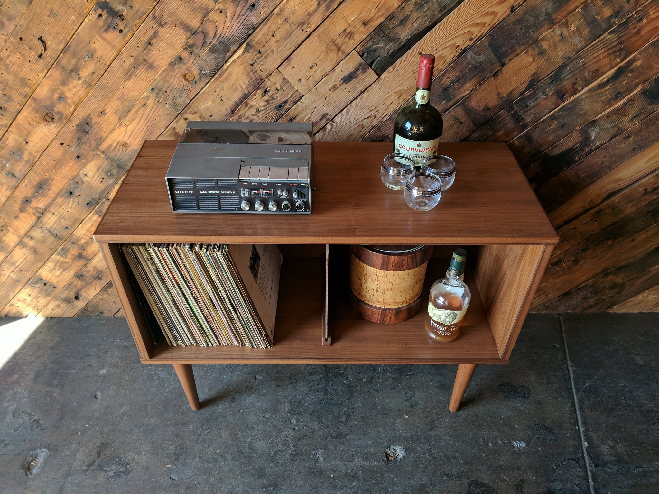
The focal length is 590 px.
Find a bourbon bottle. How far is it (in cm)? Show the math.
Location: (448, 302)
Endpoints: (439, 341), (461, 249)
Apparent size = sqrt((461 - 439)**2 + (341 - 249)**2) = 95 px
Physical size ~ 21.4 cm
Depth = focal length * physical size / apparent size = 590 * 21.4 / 95 = 132.9 cm
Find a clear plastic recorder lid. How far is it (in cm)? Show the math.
Location: (248, 132)
Endpoints: (184, 132), (313, 133)
Apparent size = sqrt((313 - 184)**2 + (133 - 132)**2) = 129 px
Physical size ~ 26.6 cm
Depth = focal length * physical size / apparent size = 590 * 26.6 / 129 = 121.7 cm
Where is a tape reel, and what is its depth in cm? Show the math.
Location: (279, 138)
Endpoints: (249, 138), (310, 138)
Apparent size = 310 - 249 = 61 px
Physical size ~ 12.5 cm
Depth = focal length * physical size / apparent size = 590 * 12.5 / 61 = 120.9 cm
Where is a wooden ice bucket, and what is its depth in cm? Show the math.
Location: (387, 280)
Endpoints: (361, 316), (414, 245)
Apparent size = sqrt((414 - 361)**2 + (316 - 245)**2) = 89 px
Physical size ~ 19.9 cm
Depth = focal length * physical size / apparent size = 590 * 19.9 / 89 = 131.9 cm
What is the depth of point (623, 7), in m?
1.223
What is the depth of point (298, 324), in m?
1.393
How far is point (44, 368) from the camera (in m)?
1.632
